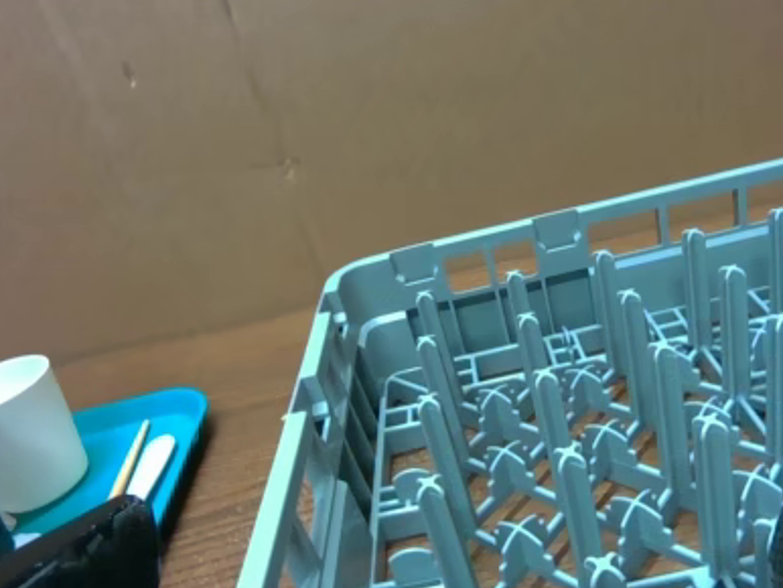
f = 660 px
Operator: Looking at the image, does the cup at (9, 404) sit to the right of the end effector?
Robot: no
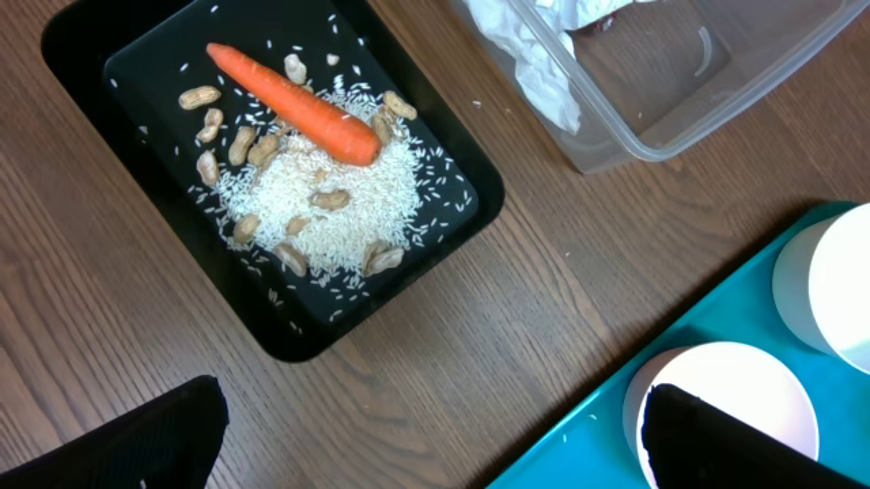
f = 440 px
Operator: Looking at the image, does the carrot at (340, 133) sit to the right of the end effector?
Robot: no
